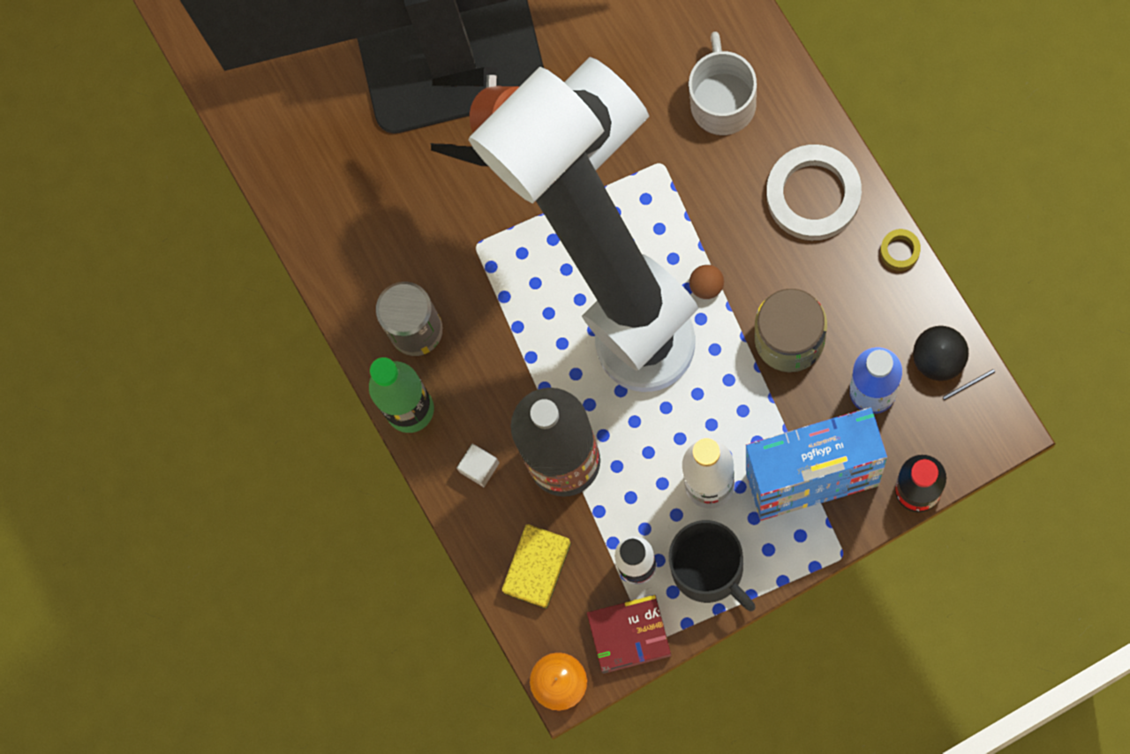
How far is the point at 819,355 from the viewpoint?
10.203ft

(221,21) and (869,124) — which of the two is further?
(869,124)

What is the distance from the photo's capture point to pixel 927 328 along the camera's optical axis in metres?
3.083

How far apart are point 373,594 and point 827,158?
1.202 meters

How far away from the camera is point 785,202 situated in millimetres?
3142

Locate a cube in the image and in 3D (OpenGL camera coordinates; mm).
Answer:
[478, 465], at (-105, -107, -3092)

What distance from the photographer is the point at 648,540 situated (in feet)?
10.152

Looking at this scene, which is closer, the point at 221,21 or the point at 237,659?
the point at 221,21

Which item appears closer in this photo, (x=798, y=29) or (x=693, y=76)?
(x=693, y=76)

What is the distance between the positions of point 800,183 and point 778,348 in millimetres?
251

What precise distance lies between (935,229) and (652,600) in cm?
120.3

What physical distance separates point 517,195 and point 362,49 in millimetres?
274

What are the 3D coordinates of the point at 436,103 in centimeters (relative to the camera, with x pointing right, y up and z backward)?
(-16.0, 34.1, -321.4)

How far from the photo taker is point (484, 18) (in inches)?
127.23

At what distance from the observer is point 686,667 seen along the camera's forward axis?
154.64 inches

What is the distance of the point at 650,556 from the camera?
2990 millimetres

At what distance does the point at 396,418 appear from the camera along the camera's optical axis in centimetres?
305.3

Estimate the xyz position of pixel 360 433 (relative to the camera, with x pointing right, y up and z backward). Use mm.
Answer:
(-321, -88, -4038)
